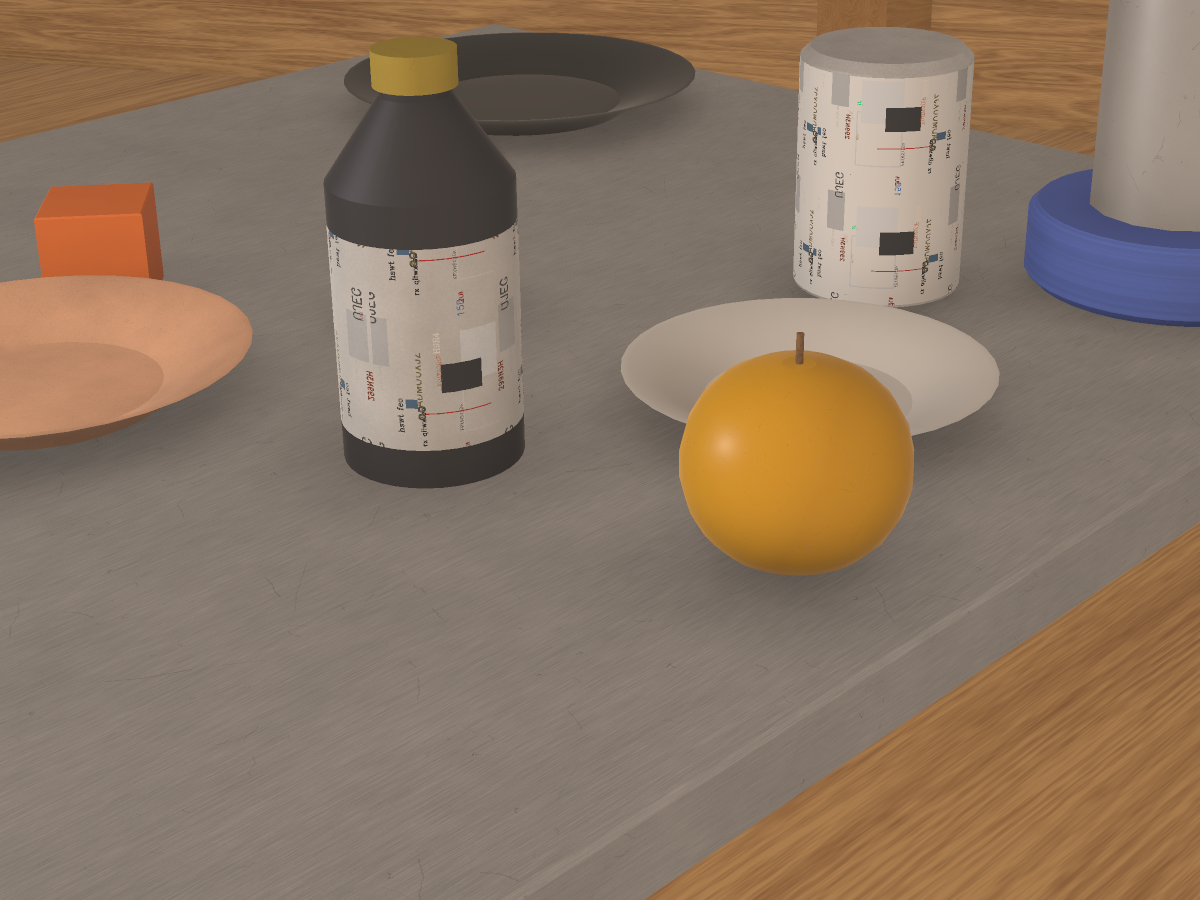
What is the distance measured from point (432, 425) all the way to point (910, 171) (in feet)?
0.83

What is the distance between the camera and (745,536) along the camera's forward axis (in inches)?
24.24

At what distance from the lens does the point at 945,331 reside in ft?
2.59

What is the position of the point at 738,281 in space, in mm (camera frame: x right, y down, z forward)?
(63, -77, 894)

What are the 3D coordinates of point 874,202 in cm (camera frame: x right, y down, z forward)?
(11.6, -10.5, 83.1)

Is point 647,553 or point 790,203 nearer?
point 647,553

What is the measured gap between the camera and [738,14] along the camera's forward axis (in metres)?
4.07

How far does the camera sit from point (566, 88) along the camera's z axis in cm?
118.7

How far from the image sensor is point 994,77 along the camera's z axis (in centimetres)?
397.6

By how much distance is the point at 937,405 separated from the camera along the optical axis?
2.429ft

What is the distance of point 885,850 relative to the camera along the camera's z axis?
6.023 feet

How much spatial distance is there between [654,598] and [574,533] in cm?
5.3

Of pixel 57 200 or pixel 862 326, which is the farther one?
pixel 57 200

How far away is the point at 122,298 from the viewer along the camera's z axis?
84.1 cm

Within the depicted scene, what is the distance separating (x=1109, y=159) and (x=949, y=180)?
7.5 cm

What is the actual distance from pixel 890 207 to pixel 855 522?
25.8cm

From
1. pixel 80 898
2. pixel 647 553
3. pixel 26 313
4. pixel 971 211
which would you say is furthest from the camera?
pixel 971 211
